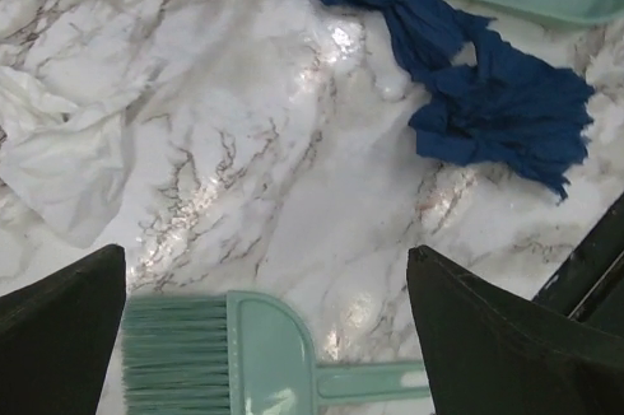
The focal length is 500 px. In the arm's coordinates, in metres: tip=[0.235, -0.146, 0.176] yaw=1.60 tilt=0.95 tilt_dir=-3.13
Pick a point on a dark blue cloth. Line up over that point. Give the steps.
Dark blue cloth: at (424, 22)
Going straight down, the gripper lands at: (273, 243)
Error right in the picture ≈ 0.090 m
Error up in the picture ≈ 0.128 m
Picture right, in the arm's axes = (cos(yaw), sin(yaw)) = (cos(1.60), sin(1.60)) = (-0.029, 1.000)
Picture up, in the arm's axes = (-sin(yaw), cos(yaw)) = (-1.000, -0.029)
Move = error right · picture right + error up · picture up = 0.090 · (-0.029, 1.000) + 0.128 · (-1.000, -0.029) = (-0.131, 0.086) m
Target = tip + move = (0.235, -0.146) + (-0.131, 0.086) = (0.104, -0.060) m
Length of the move = √((-0.131)² + 0.086²) = 0.157 m
Lined up to begin with (within 0.02 m)? 0.157 ≥ 0.02, so no
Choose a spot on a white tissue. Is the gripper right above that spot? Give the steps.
White tissue: at (63, 157)
Going straight down, the gripper lands at: (273, 243)
Error right in the picture ≈ -0.120 m
Error up in the picture ≈ 0.051 m
Picture right, in the arm's axes = (cos(yaw), sin(yaw)) = (cos(1.60), sin(1.60)) = (-0.029, 1.000)
Picture up, in the arm's axes = (-sin(yaw), cos(yaw)) = (-1.000, -0.029)
Move = error right · picture right + error up · picture up = -0.120 · (-0.029, 1.000) + 0.051 · (-1.000, -0.029) = (-0.048, -0.121) m
Target = tip + move = (0.235, -0.146) + (-0.048, -0.121) = (0.187, -0.267) m
Length of the move = √((-0.048)² + (-0.121)²) = 0.130 m
Lined up (within 0.02 m)? 0.130 ≥ 0.02, so no
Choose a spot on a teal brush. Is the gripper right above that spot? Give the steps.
Teal brush: at (220, 405)
Going straight down, the gripper lands at: (273, 243)
Error right in the picture ≈ -0.032 m
Error up in the picture ≈ -0.098 m
Picture right, in the arm's axes = (cos(yaw), sin(yaw)) = (cos(1.60), sin(1.60)) = (-0.029, 1.000)
Picture up, in the arm's axes = (-sin(yaw), cos(yaw)) = (-1.000, -0.029)
Move = error right · picture right + error up · picture up = -0.032 · (-0.029, 1.000) + (-0.098) · (-1.000, -0.029) = (0.099, -0.029) m
Target = tip + move = (0.235, -0.146) + (0.099, -0.029) = (0.334, -0.175) m
Length of the move = √(0.099² + (-0.029)²) = 0.103 m
Lined up (within 0.02 m)? 0.103 ≥ 0.02, so no
